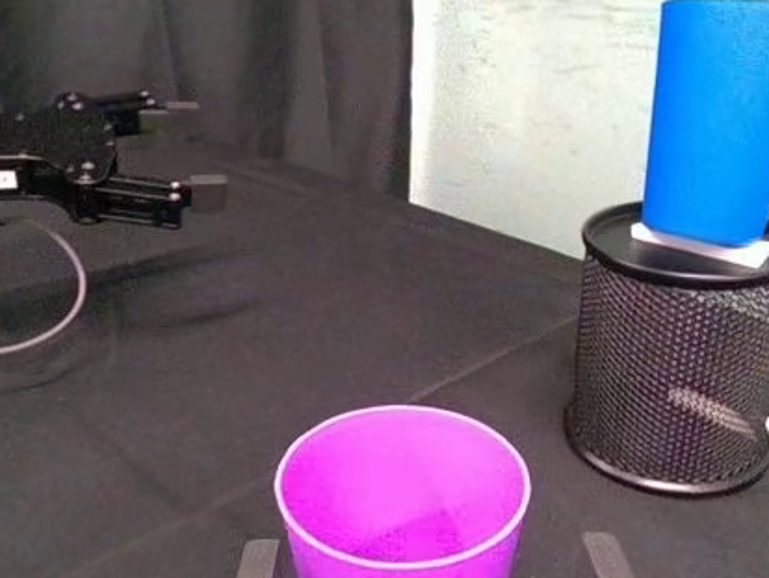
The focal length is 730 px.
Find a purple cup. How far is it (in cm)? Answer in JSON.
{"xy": [404, 499], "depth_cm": 22.2}
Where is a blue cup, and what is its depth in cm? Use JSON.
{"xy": [742, 62], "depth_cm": 24.1}
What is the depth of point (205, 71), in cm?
86.0
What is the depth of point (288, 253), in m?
0.55
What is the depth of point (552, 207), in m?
0.90
